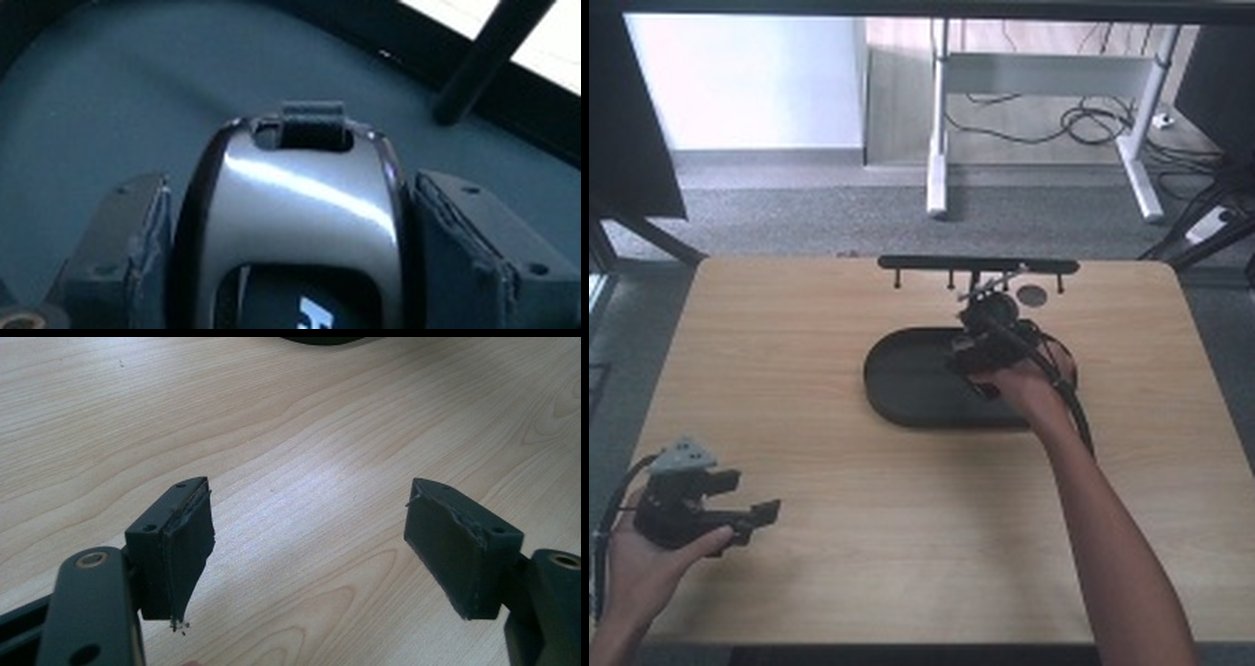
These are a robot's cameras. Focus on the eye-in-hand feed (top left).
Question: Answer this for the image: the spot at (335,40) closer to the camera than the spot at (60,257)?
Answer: No

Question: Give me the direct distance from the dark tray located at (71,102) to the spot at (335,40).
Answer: 10.3cm

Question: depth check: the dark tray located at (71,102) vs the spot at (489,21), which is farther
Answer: The dark tray located at (71,102)

